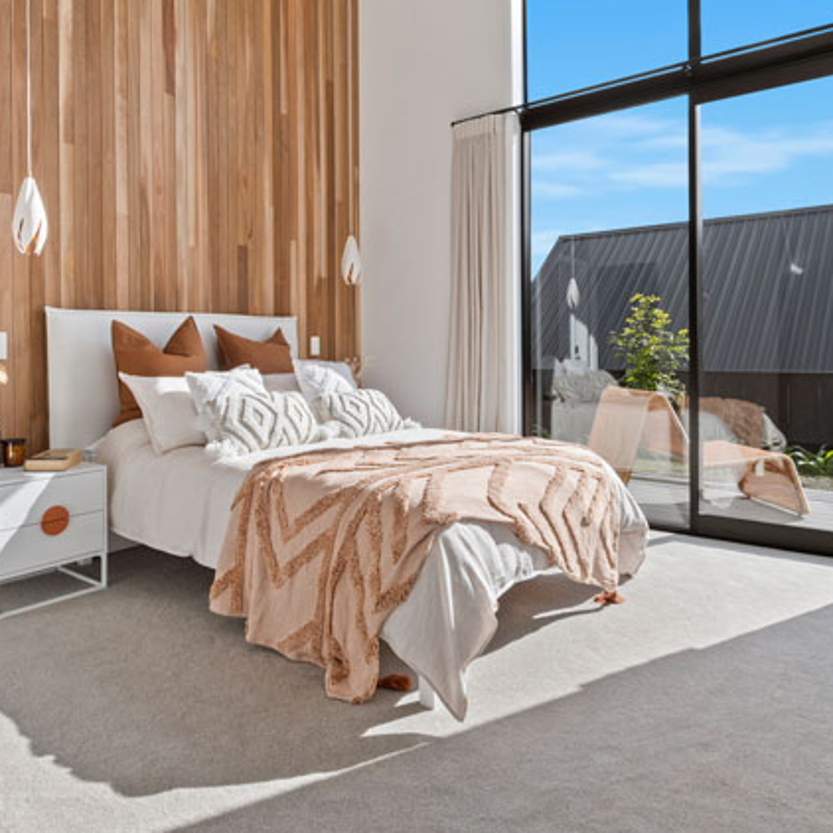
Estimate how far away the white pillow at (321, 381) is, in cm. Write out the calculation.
Edges: (296, 381), (354, 381)
True size ≈ 31.6 cm
Size in the image = 354 - 296 = 58 px
Focal length ≈ 790 px
Depth = focal length * true size / size in the image = 790 * 31.6 / 58 = 430.4 cm
